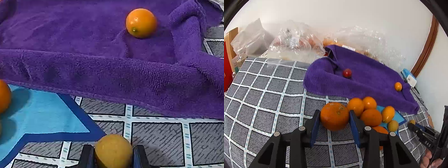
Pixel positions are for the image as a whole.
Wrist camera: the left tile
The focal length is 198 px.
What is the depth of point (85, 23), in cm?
24.2
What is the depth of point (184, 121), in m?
0.139
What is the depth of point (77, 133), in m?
0.141
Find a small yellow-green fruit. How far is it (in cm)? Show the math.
Location: (113, 154)
Opposite edges: (95, 155), (131, 155)
Apparent span = 131 - 95 = 36 px
Real span ≈ 2.1 cm
Depth = focal length * real span / apparent span = 198 * 2.1 / 36 = 11.6 cm
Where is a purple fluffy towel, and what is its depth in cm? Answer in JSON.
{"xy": [77, 43], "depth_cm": 21.0}
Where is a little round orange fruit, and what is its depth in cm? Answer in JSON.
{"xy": [141, 23], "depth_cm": 19.1}
